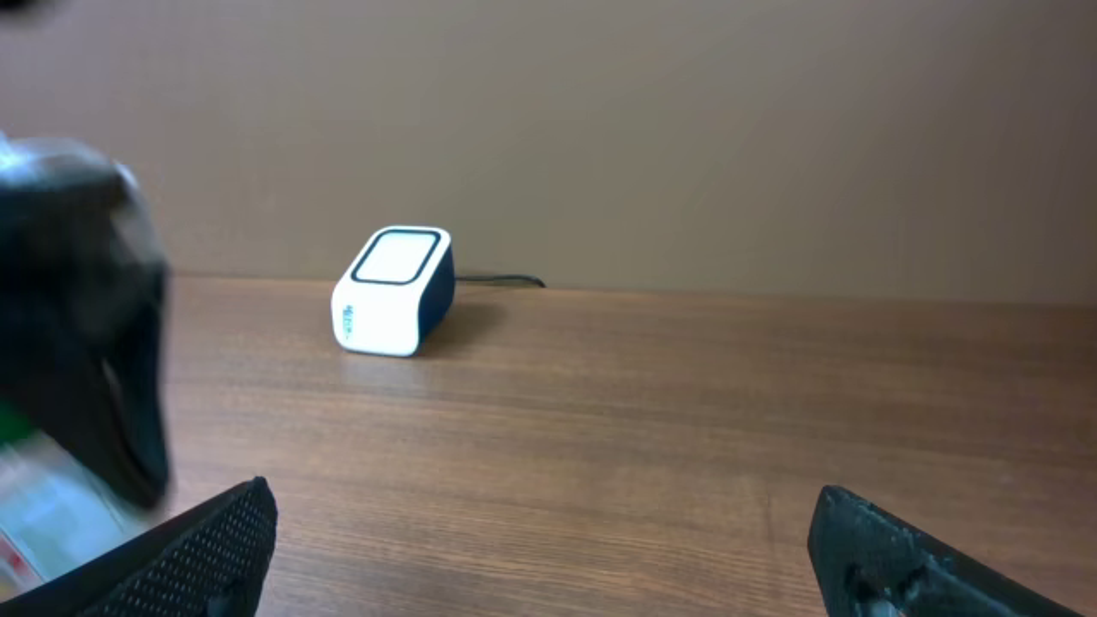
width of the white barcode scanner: 112 millimetres.
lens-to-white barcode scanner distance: 499 millimetres.
